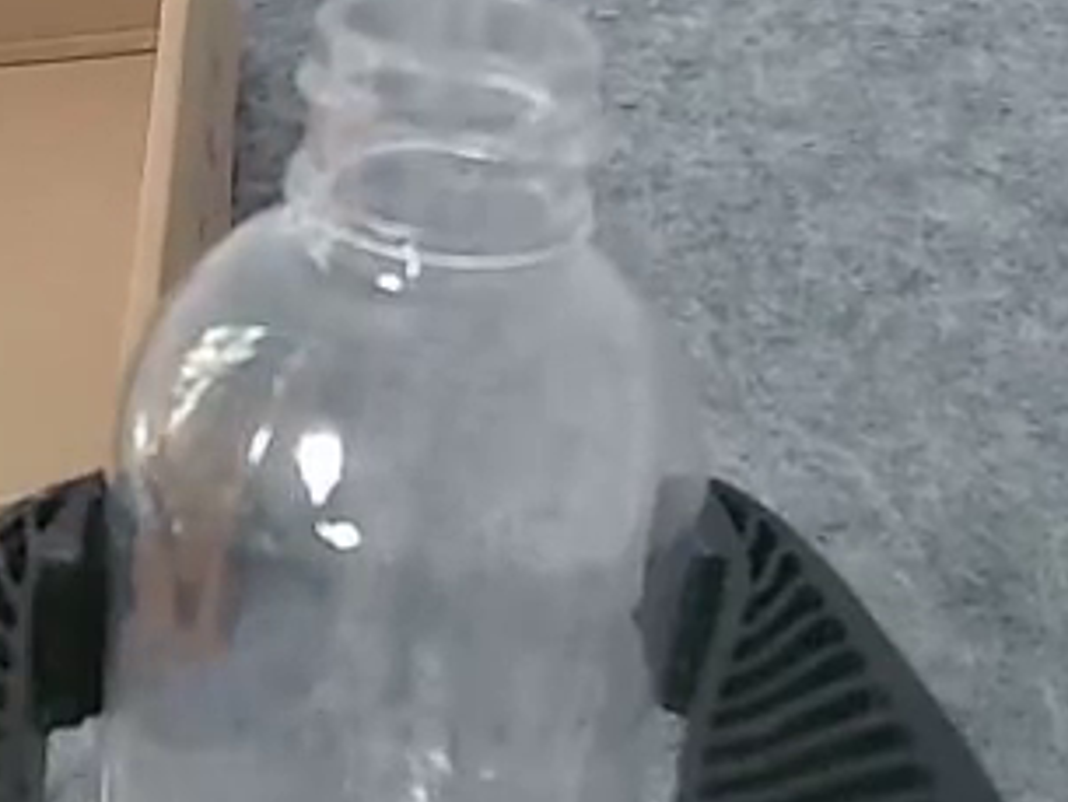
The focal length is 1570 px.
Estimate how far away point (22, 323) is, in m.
0.311
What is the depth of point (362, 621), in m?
0.119
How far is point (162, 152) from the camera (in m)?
0.264
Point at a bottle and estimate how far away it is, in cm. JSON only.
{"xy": [397, 429], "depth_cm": 12.1}
